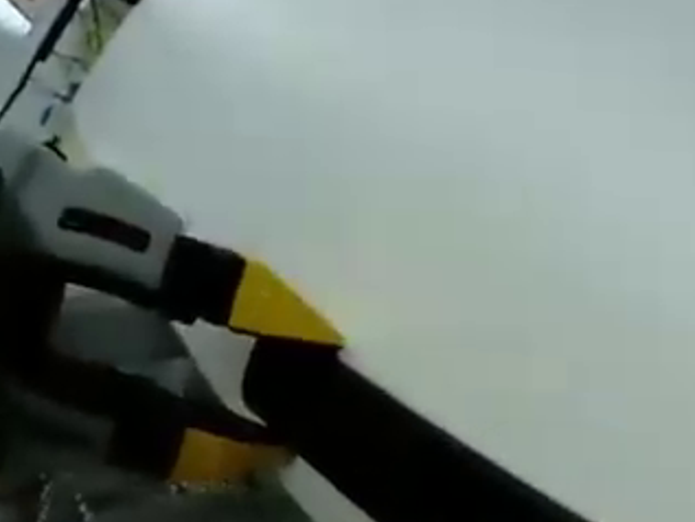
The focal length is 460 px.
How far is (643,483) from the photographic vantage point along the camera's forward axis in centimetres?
9.4

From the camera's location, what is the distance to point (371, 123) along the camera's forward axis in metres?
0.192

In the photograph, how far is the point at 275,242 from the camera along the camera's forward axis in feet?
0.664

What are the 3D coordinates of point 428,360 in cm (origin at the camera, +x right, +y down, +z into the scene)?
(2.6, 3.2, 14.4)

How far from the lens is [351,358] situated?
16.1 centimetres

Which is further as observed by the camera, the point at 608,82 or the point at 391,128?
the point at 391,128

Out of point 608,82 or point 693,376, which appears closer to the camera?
point 693,376

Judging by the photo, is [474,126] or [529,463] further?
[474,126]

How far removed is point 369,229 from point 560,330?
0.264 feet

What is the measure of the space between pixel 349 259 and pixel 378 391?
0.173 feet

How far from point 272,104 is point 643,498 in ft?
0.793

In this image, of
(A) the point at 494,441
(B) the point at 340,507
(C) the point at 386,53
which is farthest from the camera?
(C) the point at 386,53

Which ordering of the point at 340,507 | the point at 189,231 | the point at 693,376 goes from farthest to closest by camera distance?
the point at 189,231 > the point at 340,507 > the point at 693,376

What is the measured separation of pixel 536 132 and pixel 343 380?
0.107m

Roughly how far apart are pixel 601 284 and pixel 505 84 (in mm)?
87

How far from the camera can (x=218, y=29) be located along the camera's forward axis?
13.13 inches

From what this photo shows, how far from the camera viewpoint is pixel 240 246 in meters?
0.216

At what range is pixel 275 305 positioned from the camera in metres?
0.140

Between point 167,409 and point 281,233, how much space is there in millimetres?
93

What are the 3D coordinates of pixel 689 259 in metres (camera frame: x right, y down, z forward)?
(0.095, -0.003, 0.105)

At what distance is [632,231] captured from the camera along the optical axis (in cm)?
11.8

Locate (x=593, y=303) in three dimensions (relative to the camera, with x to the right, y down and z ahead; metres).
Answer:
(0.070, 0.011, 0.119)

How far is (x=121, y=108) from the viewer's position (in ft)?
1.344
